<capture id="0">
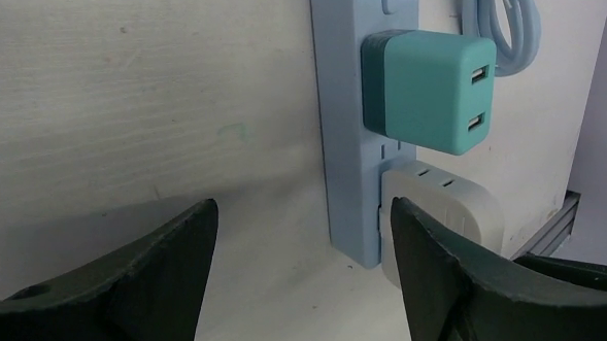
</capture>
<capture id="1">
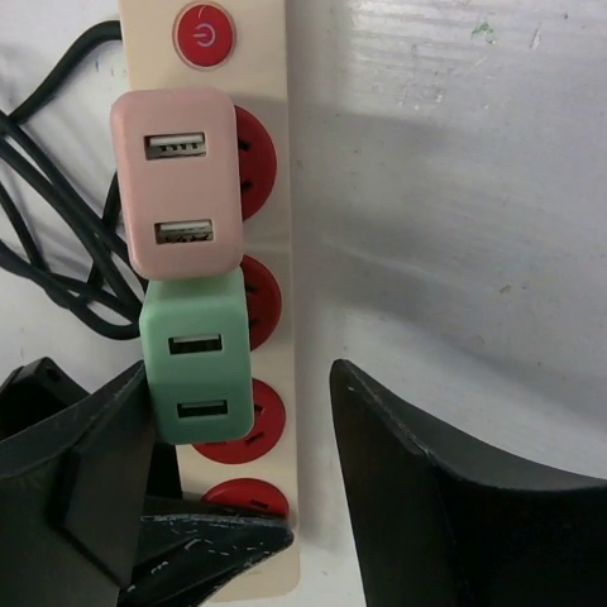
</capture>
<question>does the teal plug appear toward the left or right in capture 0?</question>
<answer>right</answer>
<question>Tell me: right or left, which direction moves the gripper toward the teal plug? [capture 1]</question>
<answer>left</answer>
